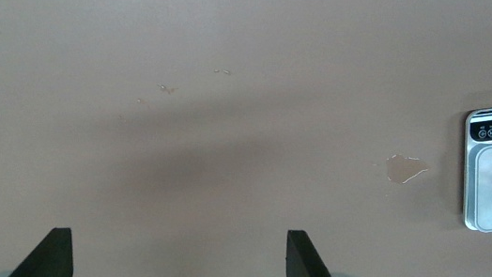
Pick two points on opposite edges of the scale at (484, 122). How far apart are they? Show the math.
True span ~ 19.7 cm
Edge pixels: (482, 109), (482, 231)
Span in the image = 231 - 109 = 122 px
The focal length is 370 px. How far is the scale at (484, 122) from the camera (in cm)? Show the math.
Depth = focal length * true span / span in the image = 370 * 19.7 / 122 = 59.7 cm
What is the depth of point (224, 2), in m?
0.522
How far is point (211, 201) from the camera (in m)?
0.582
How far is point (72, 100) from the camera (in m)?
0.543
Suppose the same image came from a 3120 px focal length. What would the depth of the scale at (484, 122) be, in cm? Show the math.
Depth = focal length * true span / span in the image = 3120 * 19.7 / 122 = 503.8 cm
